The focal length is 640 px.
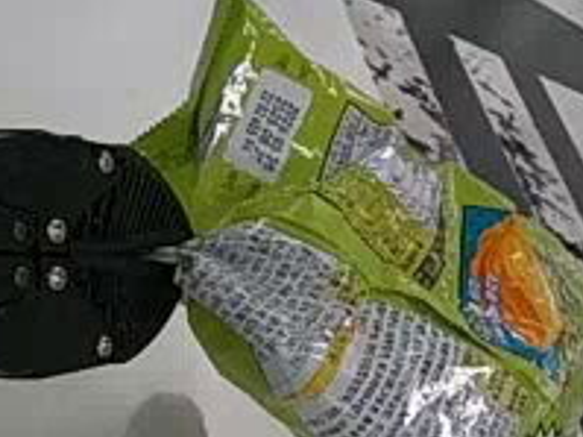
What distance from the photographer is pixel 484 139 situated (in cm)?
251.7

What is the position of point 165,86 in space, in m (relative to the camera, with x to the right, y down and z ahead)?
(-0.096, -0.103, 0.523)

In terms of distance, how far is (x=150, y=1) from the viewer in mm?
568

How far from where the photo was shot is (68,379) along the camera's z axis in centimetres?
35.0

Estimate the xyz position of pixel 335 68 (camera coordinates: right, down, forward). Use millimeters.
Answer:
(48, -156, 675)

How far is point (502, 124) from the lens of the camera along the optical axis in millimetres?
2700

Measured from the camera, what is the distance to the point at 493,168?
242.6cm

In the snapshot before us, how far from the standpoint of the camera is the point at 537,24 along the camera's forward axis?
375.3 centimetres

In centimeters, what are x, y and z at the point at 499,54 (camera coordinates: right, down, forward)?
(104.3, -82.4, 311.2)

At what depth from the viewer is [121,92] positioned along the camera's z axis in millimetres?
490

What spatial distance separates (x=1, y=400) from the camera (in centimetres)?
32.8

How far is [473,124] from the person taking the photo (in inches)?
99.74
